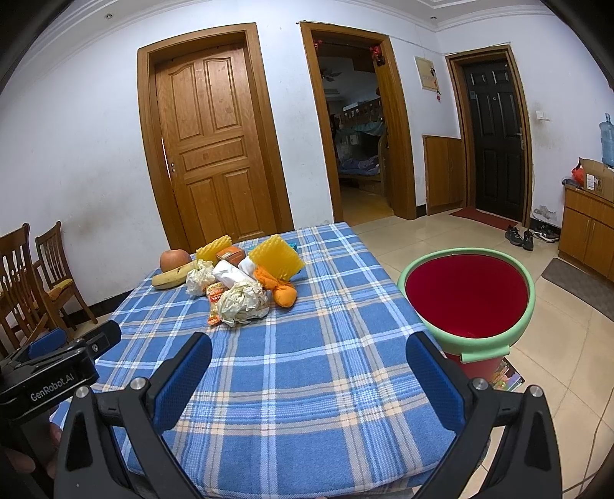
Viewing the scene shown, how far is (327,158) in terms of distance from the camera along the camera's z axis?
5.722 feet

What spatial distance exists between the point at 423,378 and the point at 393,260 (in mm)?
1587

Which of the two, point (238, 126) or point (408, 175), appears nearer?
point (238, 126)

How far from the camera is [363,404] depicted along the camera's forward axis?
6.73 inches

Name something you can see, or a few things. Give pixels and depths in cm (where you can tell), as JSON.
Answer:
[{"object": "wooden cabinet", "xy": [589, 227]}, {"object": "orange snack wrapper", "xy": [214, 295]}, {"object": "colourful booklet", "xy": [506, 374]}, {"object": "orange peel", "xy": [284, 293], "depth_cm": 30.8}]

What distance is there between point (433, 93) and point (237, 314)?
2.888 meters

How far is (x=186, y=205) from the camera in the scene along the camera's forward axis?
5.641ft

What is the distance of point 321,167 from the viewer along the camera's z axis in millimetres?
1756

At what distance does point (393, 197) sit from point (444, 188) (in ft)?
2.147

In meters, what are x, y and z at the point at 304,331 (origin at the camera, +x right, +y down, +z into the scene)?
(-0.004, 0.076, 0.269)

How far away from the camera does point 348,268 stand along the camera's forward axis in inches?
15.20

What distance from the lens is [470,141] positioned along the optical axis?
2044 mm

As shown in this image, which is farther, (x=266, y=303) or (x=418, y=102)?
(x=418, y=102)

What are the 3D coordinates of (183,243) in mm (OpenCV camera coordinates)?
(-1007, -188, 1718)

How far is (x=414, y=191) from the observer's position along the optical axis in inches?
85.10

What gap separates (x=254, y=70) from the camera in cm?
127.4

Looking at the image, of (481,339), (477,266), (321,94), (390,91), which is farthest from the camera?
(390,91)

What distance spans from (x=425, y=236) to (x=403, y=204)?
1.956ft
